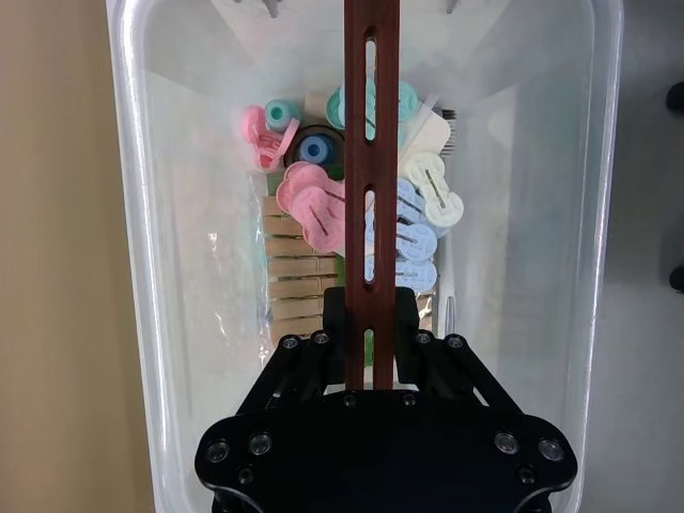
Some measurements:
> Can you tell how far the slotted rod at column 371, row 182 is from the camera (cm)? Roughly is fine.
Depth: 15 cm.
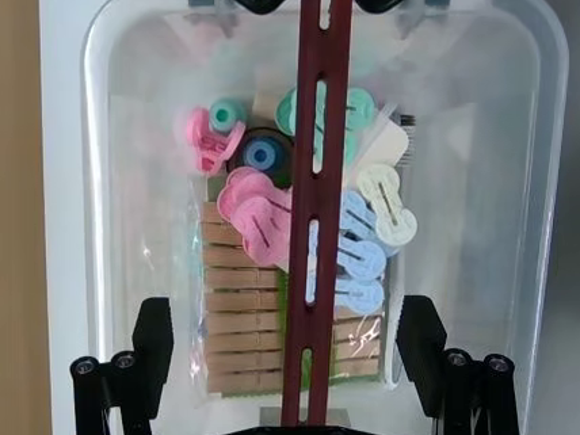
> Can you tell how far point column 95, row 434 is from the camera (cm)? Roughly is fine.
Depth: 13 cm.
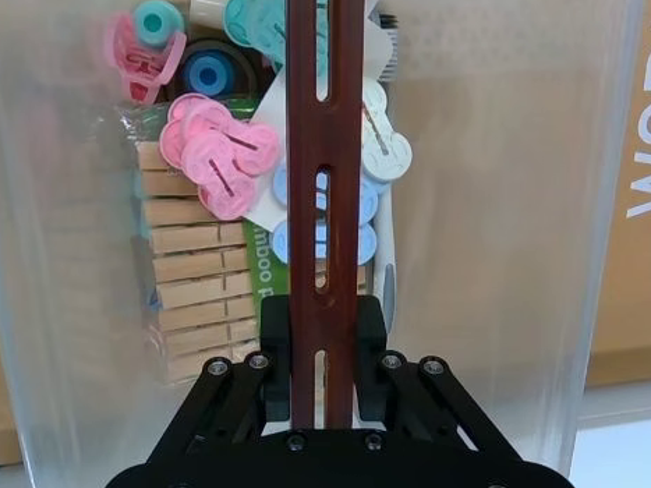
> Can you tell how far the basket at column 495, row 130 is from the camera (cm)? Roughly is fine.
Depth: 33 cm.
